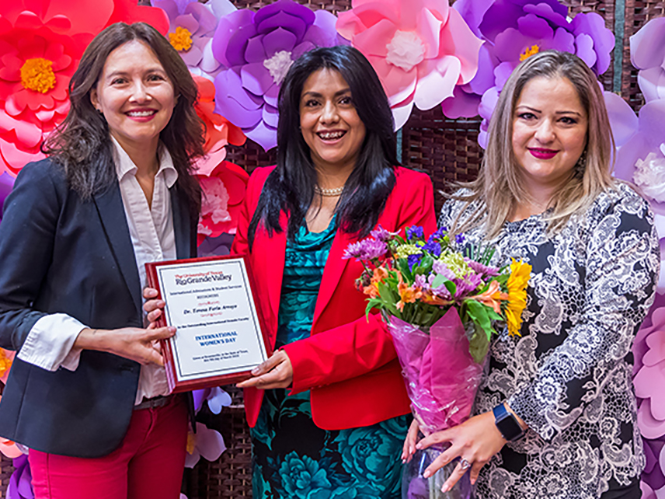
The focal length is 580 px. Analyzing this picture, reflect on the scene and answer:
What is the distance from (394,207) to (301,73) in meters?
0.50

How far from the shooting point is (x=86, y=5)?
6.59 feet

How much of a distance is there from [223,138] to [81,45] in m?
0.58

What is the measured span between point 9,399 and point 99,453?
288mm

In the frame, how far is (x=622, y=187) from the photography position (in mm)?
1476

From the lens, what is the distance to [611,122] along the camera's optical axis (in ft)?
6.58

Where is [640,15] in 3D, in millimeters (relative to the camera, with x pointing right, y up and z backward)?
(1121, 852, -2126)

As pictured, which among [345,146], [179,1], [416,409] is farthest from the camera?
[179,1]

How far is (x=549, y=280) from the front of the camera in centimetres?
144

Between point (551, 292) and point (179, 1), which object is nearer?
point (551, 292)

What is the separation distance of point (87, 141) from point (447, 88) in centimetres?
119

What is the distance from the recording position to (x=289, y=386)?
1675mm

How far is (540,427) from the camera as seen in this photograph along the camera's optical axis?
4.47 ft

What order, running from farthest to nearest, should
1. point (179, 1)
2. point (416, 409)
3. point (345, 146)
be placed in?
point (179, 1) > point (345, 146) > point (416, 409)

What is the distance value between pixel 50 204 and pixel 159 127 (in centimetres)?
36

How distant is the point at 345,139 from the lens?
177cm

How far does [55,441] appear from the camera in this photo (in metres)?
1.53

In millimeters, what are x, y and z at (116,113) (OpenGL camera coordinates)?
(-594, 372, -1603)

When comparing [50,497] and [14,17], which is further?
[14,17]

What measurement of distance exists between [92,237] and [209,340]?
41 cm

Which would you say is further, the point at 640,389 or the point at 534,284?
the point at 640,389

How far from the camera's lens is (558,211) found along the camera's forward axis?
4.96ft

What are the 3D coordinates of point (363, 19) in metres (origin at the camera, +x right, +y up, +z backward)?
(0.11, 0.81, -2.07)
